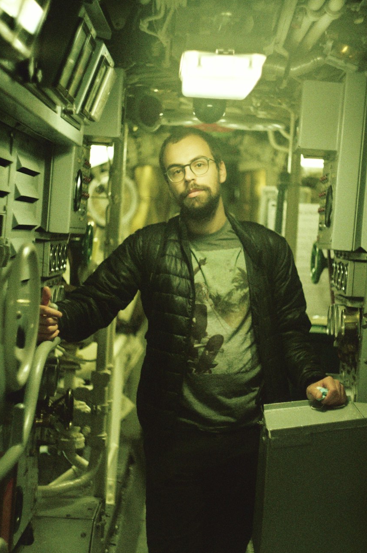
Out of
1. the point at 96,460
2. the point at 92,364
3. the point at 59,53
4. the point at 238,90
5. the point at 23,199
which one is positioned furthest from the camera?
the point at 92,364

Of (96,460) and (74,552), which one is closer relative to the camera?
(74,552)

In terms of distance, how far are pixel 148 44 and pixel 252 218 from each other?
3.03 meters

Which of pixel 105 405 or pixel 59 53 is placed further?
pixel 105 405

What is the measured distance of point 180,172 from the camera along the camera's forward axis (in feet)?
9.10

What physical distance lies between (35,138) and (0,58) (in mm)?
967

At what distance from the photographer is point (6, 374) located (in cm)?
168

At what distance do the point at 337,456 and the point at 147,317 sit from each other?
112cm

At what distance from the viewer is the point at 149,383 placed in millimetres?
2580

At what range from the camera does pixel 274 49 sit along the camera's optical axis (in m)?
2.90

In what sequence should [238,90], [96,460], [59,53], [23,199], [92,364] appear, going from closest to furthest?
[59,53] → [23,199] → [238,90] → [96,460] → [92,364]

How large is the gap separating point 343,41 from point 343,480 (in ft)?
6.89

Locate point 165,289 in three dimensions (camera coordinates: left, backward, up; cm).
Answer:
(9, -260, -6)

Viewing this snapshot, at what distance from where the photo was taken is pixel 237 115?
13.5ft

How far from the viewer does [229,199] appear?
19.8 feet

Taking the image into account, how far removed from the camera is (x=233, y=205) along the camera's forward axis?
6.03m

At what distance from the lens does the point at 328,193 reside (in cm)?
315

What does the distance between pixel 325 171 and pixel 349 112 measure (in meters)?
0.44

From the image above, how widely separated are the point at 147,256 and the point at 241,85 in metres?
1.06

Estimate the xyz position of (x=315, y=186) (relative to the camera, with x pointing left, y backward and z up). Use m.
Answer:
(-1.36, -5.51, 0.92)

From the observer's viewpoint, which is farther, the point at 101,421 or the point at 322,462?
the point at 101,421

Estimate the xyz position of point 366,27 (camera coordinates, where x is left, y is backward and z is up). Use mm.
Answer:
(-909, -2649, 1235)

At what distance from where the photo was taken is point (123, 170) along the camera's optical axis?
3.67m
